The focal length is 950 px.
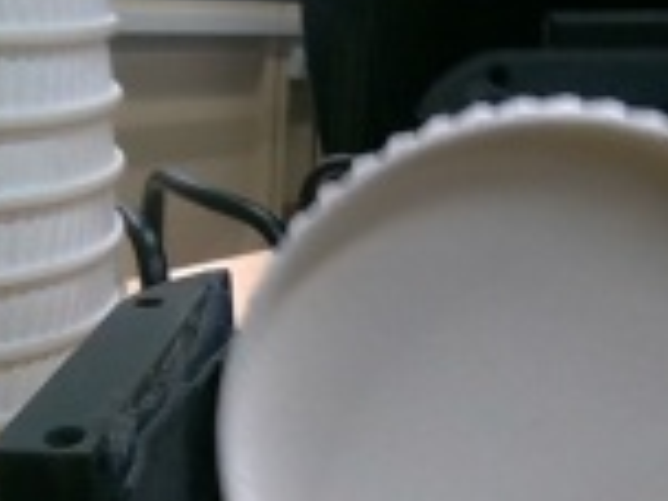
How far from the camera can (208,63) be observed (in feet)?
6.15

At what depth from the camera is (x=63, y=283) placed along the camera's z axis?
0.21 m

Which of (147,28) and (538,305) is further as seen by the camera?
(147,28)

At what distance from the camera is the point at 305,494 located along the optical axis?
3.48 inches

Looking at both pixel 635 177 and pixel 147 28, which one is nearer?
pixel 635 177

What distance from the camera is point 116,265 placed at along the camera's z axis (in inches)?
8.91

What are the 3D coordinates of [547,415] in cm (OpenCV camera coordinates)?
(2.0, 1.5, 8.5)

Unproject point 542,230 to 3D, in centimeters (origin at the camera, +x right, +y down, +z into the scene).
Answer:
(1.9, -0.2, 8.7)

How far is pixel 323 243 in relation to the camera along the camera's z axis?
0.297 feet

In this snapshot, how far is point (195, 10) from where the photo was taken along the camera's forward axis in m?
1.81

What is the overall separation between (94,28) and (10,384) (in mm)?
75

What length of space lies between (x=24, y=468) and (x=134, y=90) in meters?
1.76

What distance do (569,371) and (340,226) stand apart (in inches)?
0.99

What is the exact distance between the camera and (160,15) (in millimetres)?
1770

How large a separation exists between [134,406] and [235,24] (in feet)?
6.04

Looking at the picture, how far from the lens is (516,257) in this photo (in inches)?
3.44

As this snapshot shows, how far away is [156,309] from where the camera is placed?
0.10 metres

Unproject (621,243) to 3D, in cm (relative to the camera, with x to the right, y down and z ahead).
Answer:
(2.6, -0.1, 8.5)
